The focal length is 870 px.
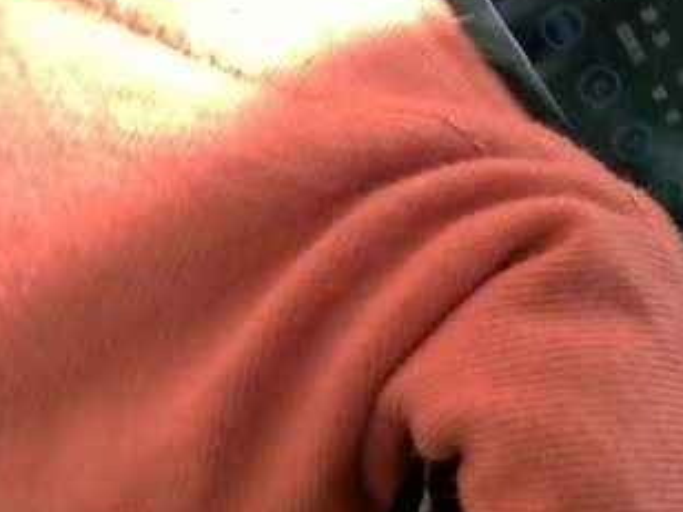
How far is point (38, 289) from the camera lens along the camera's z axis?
10.4 centimetres

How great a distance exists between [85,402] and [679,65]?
0.793 feet

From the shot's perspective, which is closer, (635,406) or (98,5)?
(635,406)

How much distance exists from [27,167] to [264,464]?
4.6 centimetres

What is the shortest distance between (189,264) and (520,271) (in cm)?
3.8

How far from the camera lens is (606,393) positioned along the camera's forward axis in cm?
7.4

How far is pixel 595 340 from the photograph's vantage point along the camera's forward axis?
7.7 centimetres

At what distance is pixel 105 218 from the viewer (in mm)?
103

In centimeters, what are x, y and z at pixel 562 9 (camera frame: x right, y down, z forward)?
(7.1, -7.9, 28.0)

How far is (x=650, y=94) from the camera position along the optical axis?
28.9 centimetres

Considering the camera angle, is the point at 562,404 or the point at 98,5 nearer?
the point at 562,404

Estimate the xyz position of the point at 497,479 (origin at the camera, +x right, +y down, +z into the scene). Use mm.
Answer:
(14, 20, 75)

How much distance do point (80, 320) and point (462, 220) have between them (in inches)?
1.77

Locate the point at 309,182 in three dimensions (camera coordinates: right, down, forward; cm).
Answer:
(-0.3, -0.8, 9.8)

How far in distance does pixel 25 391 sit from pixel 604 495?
0.224 feet

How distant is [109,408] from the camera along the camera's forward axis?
0.103m

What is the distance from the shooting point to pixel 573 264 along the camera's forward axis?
8.1 centimetres

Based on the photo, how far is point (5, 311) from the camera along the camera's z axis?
0.105 m

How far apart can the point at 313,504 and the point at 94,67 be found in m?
0.061

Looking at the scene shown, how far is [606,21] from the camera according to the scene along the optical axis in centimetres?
28.0
